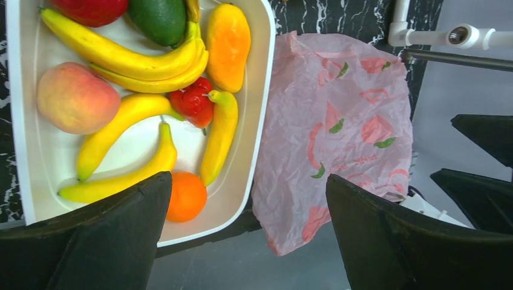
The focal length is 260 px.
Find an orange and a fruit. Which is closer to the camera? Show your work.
Orange: at (187, 202), depth ≈ 37.2 cm
Fruit: at (77, 99), depth ≈ 25.9 cm
Compare the depths: 25.9 < 37.2
Closer to the camera: fruit
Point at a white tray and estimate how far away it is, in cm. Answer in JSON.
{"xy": [47, 146], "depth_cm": 30.7}
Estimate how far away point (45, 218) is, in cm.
29.6
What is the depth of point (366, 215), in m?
0.097
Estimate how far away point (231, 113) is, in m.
0.388
